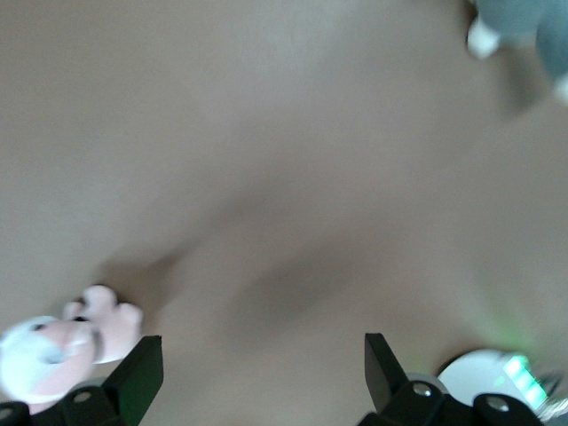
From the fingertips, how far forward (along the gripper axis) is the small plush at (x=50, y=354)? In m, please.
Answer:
0.243 m
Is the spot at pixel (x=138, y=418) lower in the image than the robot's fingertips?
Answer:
yes
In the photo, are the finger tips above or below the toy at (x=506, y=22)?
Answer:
below
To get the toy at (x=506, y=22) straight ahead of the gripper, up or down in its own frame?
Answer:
up
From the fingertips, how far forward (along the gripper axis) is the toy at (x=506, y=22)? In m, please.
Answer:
0.256 m
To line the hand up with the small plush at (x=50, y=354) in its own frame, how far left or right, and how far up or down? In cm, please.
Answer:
27.7 cm to the left and 14.1 cm down
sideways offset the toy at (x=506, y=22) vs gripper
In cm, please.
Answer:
26.7 cm to the right
